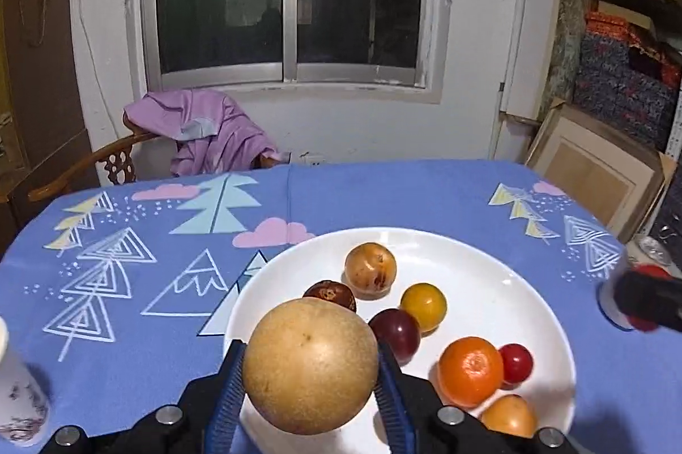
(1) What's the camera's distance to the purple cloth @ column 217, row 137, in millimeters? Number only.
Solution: 891
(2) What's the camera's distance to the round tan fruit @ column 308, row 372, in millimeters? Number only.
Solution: 95
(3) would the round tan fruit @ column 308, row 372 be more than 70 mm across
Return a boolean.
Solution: False
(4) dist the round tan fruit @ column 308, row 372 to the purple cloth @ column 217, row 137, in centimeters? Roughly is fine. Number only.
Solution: 92
